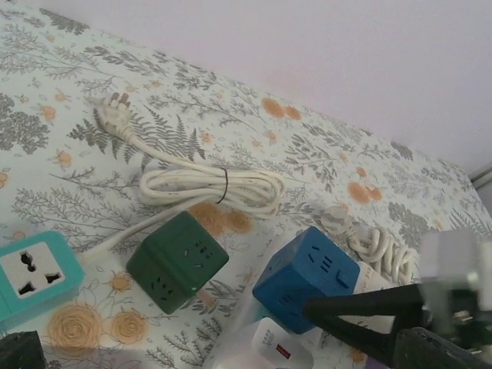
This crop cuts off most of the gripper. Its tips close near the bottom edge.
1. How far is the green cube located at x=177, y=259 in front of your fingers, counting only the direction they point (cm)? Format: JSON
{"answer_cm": 18.2}
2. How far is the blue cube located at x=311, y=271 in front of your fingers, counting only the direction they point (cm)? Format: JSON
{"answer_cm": 18.8}
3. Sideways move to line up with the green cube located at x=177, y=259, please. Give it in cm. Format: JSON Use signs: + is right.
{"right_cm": -2.8}
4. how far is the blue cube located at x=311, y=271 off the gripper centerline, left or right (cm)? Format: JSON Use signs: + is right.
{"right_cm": 7.7}
